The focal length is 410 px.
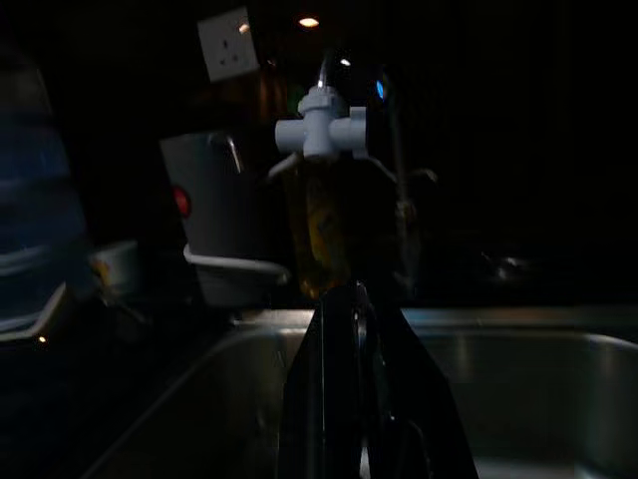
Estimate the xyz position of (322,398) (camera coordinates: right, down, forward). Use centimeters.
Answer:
(0.1, 2.8, 6.7)

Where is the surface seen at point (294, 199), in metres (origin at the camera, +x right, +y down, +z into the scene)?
(-0.031, -0.042, 0.513)

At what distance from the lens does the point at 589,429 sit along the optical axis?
1.344 ft

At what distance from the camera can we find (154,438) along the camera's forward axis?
40.3 centimetres

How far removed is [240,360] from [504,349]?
12.40 inches

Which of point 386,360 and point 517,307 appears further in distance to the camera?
point 517,307

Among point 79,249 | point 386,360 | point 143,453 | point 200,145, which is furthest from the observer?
point 79,249

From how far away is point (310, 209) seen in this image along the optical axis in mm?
510

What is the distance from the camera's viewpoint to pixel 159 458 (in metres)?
0.405

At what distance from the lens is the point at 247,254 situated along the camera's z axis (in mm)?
539

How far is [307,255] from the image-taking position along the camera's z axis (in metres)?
0.529

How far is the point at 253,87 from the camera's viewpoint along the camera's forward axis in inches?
22.87

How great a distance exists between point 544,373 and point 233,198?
412 millimetres

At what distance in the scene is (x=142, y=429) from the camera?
393 mm

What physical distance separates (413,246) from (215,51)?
39.4 cm

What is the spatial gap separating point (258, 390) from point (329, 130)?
0.353m

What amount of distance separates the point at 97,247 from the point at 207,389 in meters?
0.383

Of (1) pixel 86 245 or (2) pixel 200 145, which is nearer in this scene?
(2) pixel 200 145

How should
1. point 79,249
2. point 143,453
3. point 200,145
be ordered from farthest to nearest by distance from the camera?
point 79,249 > point 200,145 > point 143,453

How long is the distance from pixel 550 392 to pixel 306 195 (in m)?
0.350

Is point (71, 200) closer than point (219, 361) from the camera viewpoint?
No

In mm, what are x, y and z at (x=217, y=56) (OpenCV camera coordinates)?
(-146, -254, 582)

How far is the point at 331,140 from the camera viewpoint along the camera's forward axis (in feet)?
1.125
